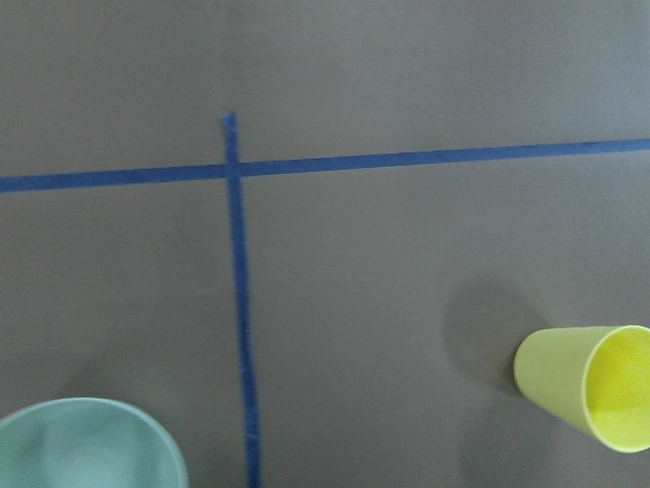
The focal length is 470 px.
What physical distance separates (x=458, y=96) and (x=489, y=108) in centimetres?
2.8

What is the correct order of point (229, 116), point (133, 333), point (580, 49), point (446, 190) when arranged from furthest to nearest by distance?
point (580, 49), point (446, 190), point (229, 116), point (133, 333)

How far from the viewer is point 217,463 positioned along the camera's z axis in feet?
1.01

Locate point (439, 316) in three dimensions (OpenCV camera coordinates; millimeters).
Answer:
(85, 52, 354)

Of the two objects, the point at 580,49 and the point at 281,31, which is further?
the point at 580,49

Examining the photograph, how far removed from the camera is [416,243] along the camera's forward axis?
1.162 feet

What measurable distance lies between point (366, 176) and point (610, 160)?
0.731ft

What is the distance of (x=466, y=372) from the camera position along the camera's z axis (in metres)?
0.36

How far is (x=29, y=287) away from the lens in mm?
290

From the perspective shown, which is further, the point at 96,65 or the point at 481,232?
the point at 481,232

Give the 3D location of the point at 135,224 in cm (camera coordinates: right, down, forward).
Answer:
(-12.4, -1.5, 30.8)

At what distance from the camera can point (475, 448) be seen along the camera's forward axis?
353 millimetres

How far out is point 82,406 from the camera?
28.3 centimetres

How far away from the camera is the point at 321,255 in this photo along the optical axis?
33.6cm

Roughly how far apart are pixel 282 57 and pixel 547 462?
0.37m

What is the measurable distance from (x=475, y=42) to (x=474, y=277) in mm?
189

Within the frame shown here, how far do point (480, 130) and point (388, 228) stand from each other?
0.369ft

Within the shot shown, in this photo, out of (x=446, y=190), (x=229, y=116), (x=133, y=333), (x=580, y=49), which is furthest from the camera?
(x=580, y=49)

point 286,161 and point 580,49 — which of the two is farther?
point 580,49

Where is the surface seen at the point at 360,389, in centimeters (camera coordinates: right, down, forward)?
(2.4, 10.1, 33.5)

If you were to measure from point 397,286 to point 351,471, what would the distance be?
0.13 meters

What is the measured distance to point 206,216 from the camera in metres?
0.32

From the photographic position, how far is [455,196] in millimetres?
365
